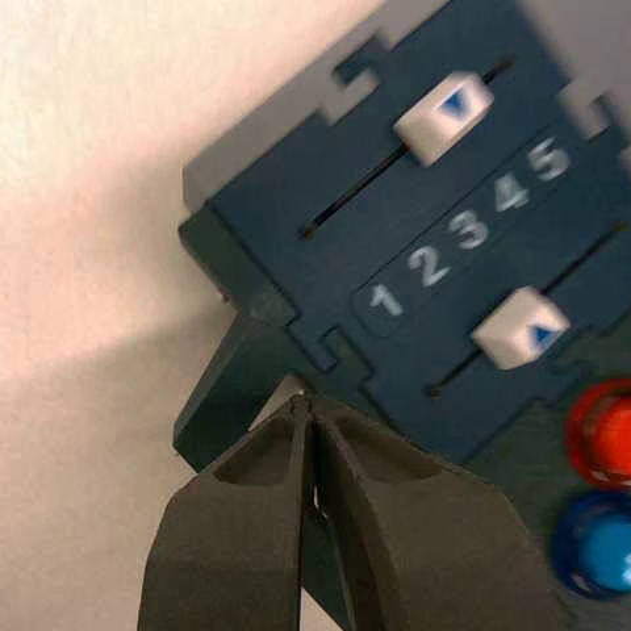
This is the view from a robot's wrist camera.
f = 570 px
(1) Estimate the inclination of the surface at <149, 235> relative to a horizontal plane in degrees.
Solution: roughly 0 deg
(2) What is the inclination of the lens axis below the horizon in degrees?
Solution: roughly 76 deg
